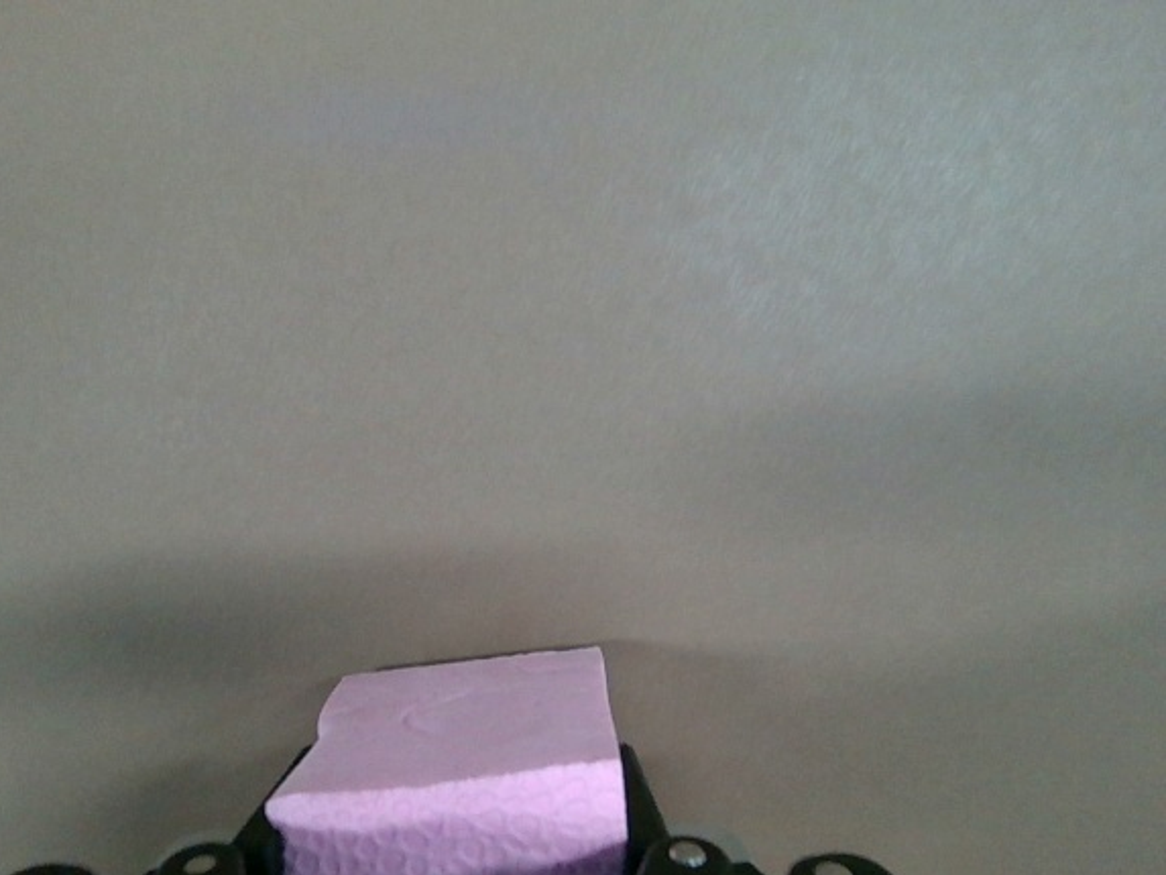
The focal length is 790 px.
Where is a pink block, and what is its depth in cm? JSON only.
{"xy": [448, 819], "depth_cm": 11.3}
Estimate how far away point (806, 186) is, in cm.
17.4
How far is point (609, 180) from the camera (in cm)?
17.7
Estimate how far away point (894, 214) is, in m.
0.17
